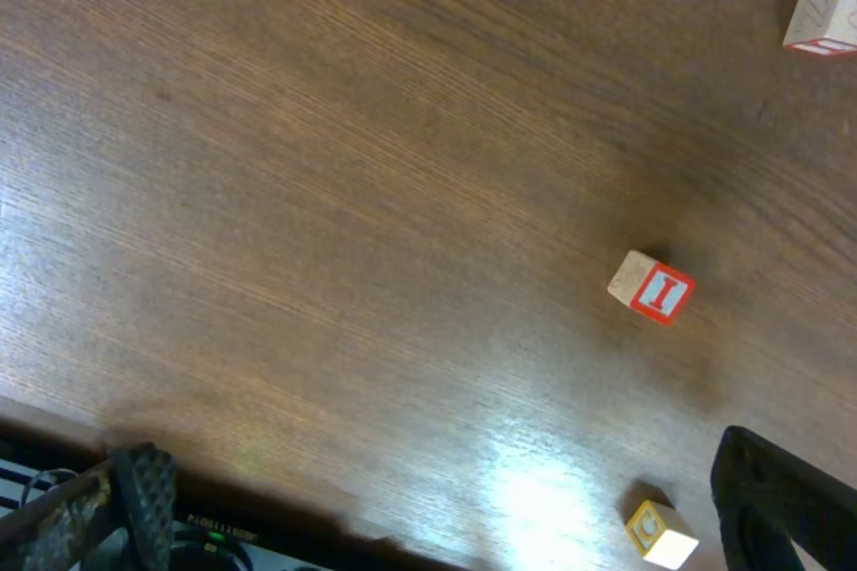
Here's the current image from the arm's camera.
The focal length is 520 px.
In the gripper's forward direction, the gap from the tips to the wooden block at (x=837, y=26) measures 21.9 centimetres.
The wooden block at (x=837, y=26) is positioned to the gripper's right.
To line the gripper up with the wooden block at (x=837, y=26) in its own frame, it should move 20.7 centimetres right and 7.7 centimetres up.
